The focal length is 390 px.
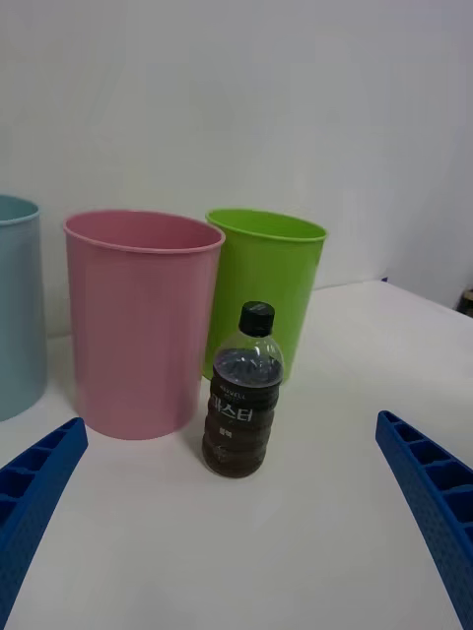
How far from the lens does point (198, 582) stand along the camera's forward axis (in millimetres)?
296

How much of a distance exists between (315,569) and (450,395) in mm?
402

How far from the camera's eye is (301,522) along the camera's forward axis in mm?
358

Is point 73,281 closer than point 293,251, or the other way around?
point 73,281

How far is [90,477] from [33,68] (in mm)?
467

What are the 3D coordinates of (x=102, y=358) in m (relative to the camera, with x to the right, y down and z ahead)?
(-0.132, 0.042, 0.386)

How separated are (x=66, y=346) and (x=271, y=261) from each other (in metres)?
0.341

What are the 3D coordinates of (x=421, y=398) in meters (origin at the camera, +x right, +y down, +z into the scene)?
(0.282, 0.123, 0.583)

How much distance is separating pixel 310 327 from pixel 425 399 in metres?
0.249

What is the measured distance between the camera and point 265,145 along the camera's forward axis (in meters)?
0.678

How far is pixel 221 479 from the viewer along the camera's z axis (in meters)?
0.397

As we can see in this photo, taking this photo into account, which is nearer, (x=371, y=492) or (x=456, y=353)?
(x=371, y=492)

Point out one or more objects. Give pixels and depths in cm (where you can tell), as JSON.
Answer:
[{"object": "small clear PET bottle", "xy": [242, 395]}, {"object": "lime green bin", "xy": [264, 287], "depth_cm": 47.2}, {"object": "light blue bin", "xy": [17, 305], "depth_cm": 39.0}, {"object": "pink bin", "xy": [140, 321], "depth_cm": 36.4}]

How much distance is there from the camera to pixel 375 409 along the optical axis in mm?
545

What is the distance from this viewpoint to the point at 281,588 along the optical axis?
299 millimetres

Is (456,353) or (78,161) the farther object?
(456,353)

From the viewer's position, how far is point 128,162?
560 mm

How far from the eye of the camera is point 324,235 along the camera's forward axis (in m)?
0.511
